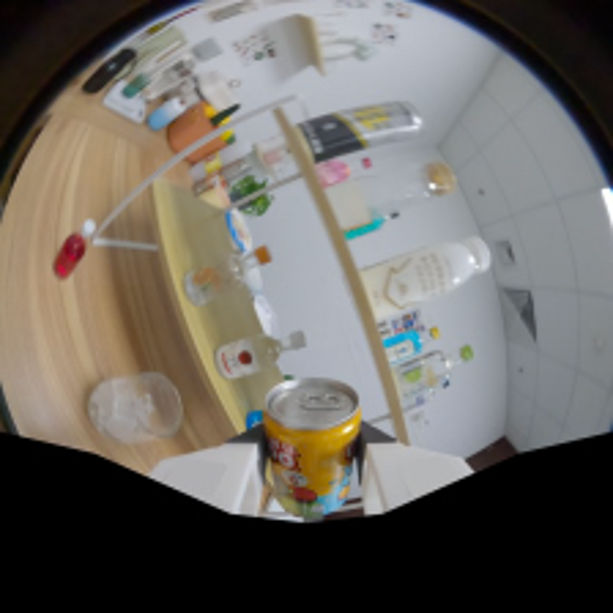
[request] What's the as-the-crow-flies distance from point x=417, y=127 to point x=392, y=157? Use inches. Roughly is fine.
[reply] 85 inches
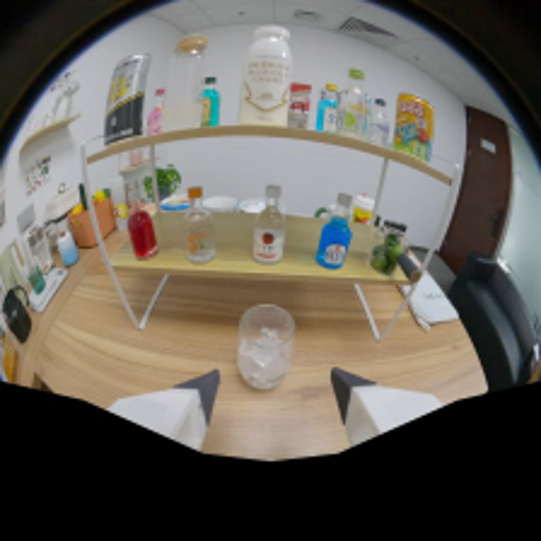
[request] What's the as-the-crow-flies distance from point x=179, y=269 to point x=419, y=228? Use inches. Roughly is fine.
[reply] 111 inches
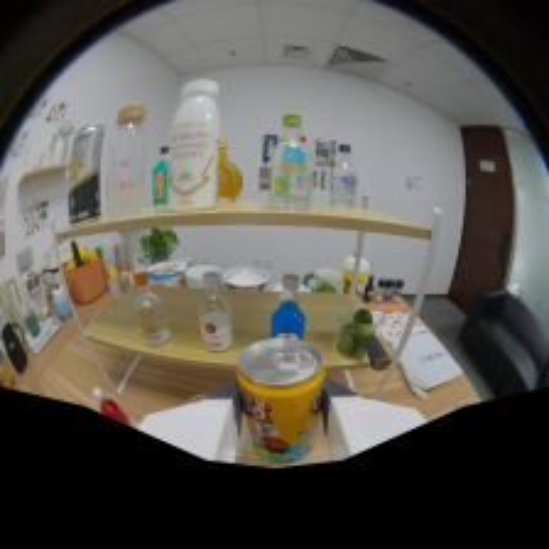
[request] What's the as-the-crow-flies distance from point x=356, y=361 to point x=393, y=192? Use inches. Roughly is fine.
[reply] 86 inches
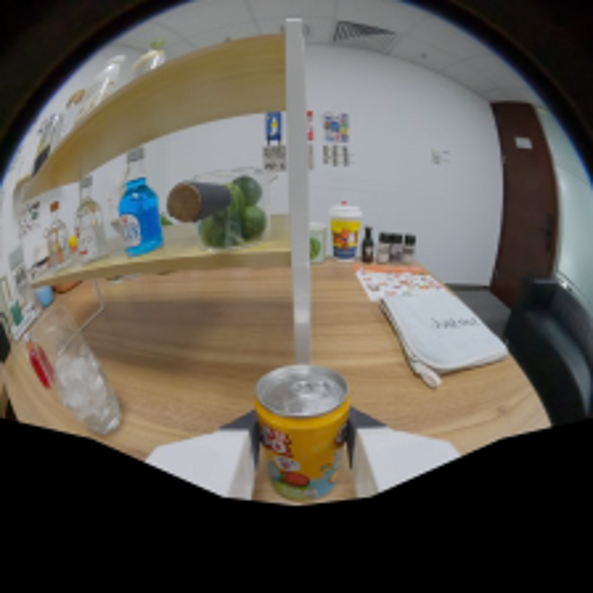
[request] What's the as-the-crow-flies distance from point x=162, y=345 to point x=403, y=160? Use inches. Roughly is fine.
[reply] 84 inches
